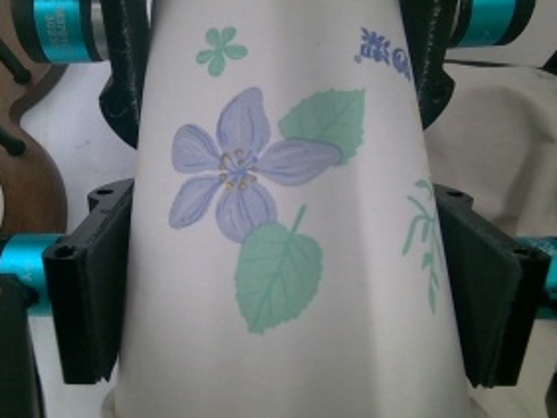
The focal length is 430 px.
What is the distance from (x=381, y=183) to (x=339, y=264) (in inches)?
0.50

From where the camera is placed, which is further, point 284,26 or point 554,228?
point 554,228

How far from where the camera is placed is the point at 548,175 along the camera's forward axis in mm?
343

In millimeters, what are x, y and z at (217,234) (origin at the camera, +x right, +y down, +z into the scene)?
(-8, 3, 56)

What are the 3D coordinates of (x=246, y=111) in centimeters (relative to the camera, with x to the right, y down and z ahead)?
(-0.4, -1.3, 5.8)

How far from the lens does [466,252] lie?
0.07m

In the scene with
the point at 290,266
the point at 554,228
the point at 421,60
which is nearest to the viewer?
the point at 290,266

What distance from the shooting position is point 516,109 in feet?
1.17

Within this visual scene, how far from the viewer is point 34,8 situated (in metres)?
0.08

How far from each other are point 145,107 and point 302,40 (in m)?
0.03

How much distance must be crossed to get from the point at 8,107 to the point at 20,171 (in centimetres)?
3.4

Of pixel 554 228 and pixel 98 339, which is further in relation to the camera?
pixel 554 228

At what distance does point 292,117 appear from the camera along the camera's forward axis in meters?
0.06

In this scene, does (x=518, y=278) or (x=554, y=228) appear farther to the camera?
(x=554, y=228)

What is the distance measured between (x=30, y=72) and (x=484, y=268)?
0.21 m

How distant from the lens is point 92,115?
0.673 ft

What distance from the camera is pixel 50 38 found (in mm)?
79

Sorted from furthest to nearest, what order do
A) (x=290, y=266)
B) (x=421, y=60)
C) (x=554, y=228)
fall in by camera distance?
1. (x=554, y=228)
2. (x=421, y=60)
3. (x=290, y=266)

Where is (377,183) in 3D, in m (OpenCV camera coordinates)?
(0.013, -0.003, 0.059)

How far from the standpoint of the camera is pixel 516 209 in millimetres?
353

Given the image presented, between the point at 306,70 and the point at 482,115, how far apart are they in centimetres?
34.9

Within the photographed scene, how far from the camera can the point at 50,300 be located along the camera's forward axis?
0.06 meters
